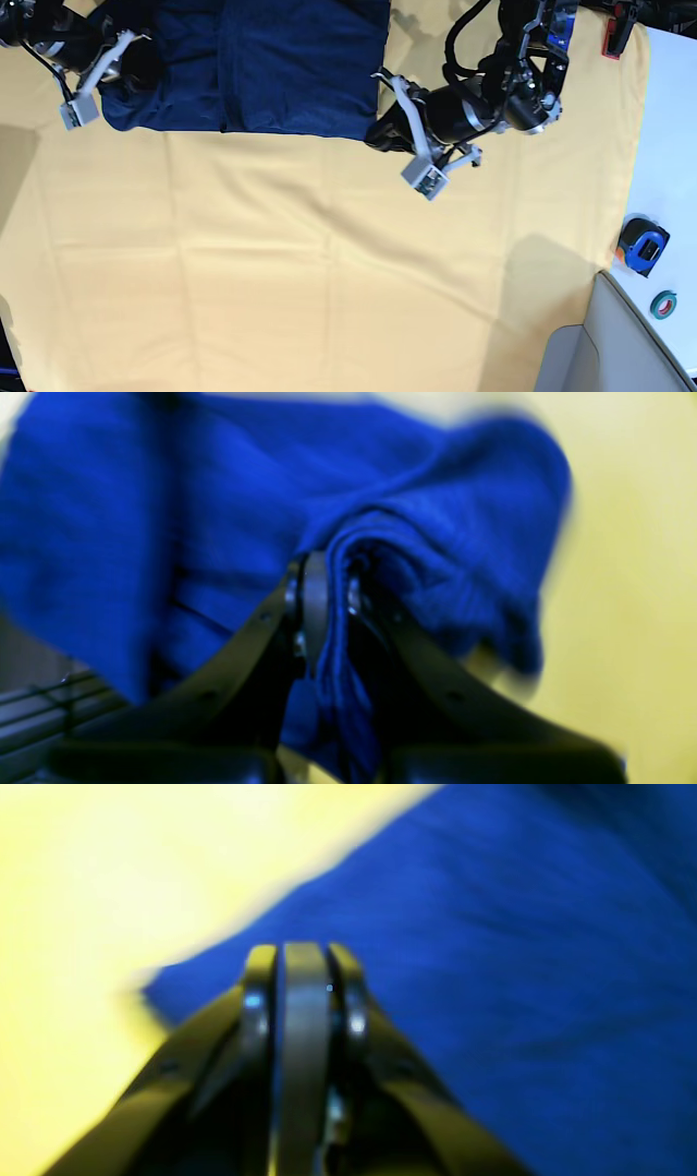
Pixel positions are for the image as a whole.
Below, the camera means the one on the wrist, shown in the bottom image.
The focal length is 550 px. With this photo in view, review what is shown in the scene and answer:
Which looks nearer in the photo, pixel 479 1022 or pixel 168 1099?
pixel 168 1099

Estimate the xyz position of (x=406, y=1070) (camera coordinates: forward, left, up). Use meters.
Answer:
(0.086, -0.009, -0.014)

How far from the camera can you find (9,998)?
0.538 ft

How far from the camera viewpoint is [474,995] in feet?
0.69

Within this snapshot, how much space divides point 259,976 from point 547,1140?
14.9 cm

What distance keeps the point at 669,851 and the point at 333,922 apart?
0.537 feet

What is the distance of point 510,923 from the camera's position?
226 mm

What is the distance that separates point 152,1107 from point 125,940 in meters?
0.12

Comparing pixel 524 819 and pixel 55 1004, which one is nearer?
pixel 55 1004

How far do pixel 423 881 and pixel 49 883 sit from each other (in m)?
0.13

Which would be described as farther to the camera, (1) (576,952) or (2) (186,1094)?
(1) (576,952)

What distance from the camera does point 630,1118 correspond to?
0.707 ft

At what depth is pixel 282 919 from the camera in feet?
0.64

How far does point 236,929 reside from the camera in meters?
0.19

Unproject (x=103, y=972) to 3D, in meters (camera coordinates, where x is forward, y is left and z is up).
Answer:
(0.176, 0.080, 0.002)

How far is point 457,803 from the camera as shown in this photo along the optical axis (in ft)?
0.76

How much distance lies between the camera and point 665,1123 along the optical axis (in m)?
0.22

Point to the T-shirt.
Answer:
(609, 957)
